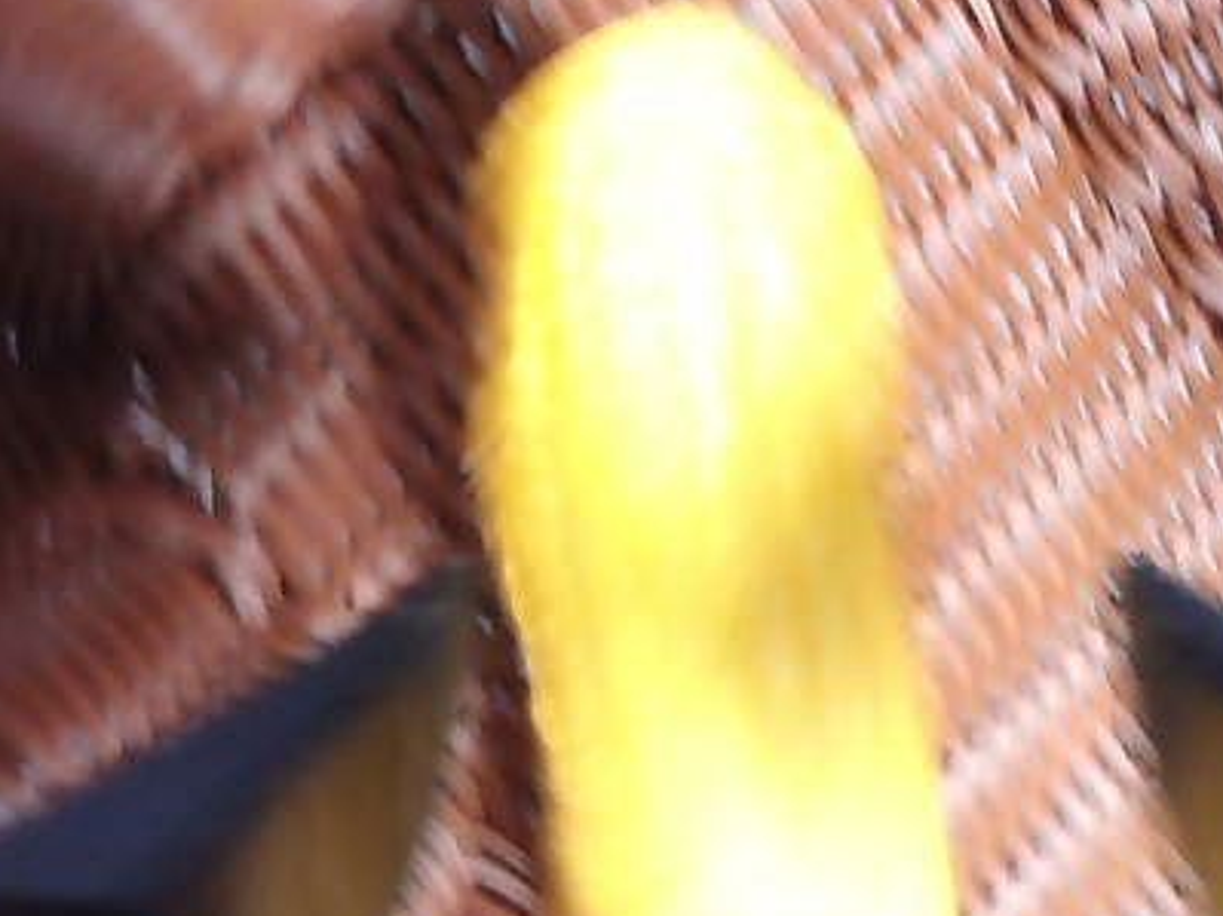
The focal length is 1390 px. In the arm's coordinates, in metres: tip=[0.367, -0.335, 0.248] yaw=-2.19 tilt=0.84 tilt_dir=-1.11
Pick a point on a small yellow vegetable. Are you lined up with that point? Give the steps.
Small yellow vegetable: pixel (700, 510)
Going straight down, the gripper lands at: (602, 668)
Error right in the picture: about 0.008 m
Error up in the picture: about 0.019 m
Picture right, in the arm's axes = (cos(yaw), sin(yaw)) = (cos(-2.19), sin(-2.19)) = (-0.580, -0.814)
Picture up, in the arm's axes = (-sin(yaw), cos(yaw)) = (0.814, -0.580)
Move = error right * picture right + error up * picture up = 0.008 * (-0.580, -0.814) + 0.019 * (0.814, -0.580) = (0.011, -0.018) m
Goal = tip + move = (0.367, -0.335) + (0.011, -0.018) = (0.378, -0.353) m
Length of the move = sqrt(0.011^2 + (-0.018)^2) = 0.021 m
Lined up (within 0.02 m)? 0.021 >= 0.02, so no
